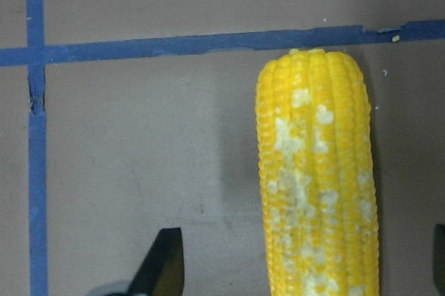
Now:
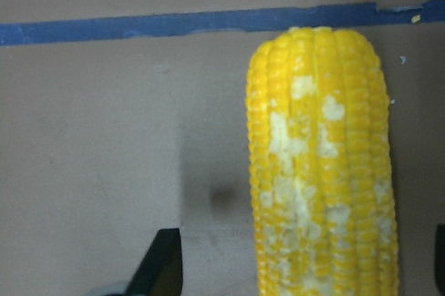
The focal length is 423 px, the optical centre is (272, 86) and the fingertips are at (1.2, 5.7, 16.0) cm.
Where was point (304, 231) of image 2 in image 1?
[302, 212]
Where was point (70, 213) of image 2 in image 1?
[109, 203]
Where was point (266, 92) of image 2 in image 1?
[272, 102]
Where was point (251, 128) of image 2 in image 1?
[260, 131]
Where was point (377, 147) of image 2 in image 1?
[359, 145]
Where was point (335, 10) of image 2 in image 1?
[328, 31]
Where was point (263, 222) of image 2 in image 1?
[269, 206]
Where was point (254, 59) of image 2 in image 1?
[262, 75]
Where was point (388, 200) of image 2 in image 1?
[369, 188]
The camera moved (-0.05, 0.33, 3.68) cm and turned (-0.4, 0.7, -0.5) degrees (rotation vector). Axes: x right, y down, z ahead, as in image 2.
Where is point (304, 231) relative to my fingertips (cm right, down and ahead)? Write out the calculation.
In image 1: (302, 212)
Lens distortion: small
Without the rotation = (302, 212) rotated by (0.4, -0.7, 0.5) degrees = (296, 209)
Parallax in y = 209 - 231 = -22 px
Pixels from centre = 209 - 86 = 123 px
Depth = (focal length * move down - pixels from centre * move ahead) / parallax = (423 * 0.33 - 123 * 3.68) / (-22) = (139.59 - 452.64) / (-22) = -313.05 / (-22) = 14.2 cm
Right of the camera = (x - centre x) * depth / focal length = (304 - 272) * 14.2 / 423 = 1.1 cm
Down from the camera = (y - centre y) * depth / focal length = (231 - 86) * 14.2 / 423 = 4.9 cm
Offset = (right, down, depth) - fingertips = (1.1, 4.9, 14.2) - (1.2, 5.7, 16.0) = (-0.1, -0.8, -1.8) cm
If I closed now, would that point be between the fingertips? maybe
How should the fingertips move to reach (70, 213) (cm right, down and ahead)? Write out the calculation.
In image 1: (109, 203)
Lens distortion: small
Without the rotation = (109, 203) rotated by (0.4, -0.7, 0.5) degrees = (102, 199)
Parallax in x = 102 - 70 = 32 px
Pixels from centre = 102 - 272 = -170 px
Depth = (focal length * move right - pixels from centre * move ahead) / parallax = (423 * (-0.05) - (-170) * 3.68) / 32 = (-21.15 - (-625.6)) / 32 = 604.45 / 32 = 18.9 cm
Right of the camera = (x - centre x) * depth / focal length = (70 - 272) * 18.9 / 423 = -9.0 cm
Down from the camera = (y - centre y) * depth / focal length = (213 - 86) * 18.9 / 423 = 5.7 cm
Offset = (right, down, depth) - fingertips = (-9.0, 5.7, 18.9) - (1.2, 5.7, 16.0) = (-10.2, 0.0, 2.9) cm
If I closed now, would that point be between the fingertips? no
